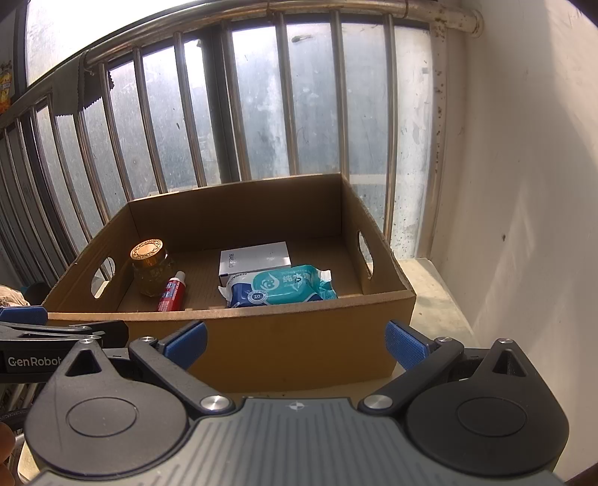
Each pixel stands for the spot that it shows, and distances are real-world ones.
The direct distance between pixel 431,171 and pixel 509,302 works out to 14.6 inches.
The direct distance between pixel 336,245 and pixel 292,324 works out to 10.4 inches.
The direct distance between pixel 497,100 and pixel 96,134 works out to 39.8 inches.
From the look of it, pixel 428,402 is 2.1 inches from the camera.
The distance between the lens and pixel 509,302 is 18.9 inches.
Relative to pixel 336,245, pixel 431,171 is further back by 7.2 inches.
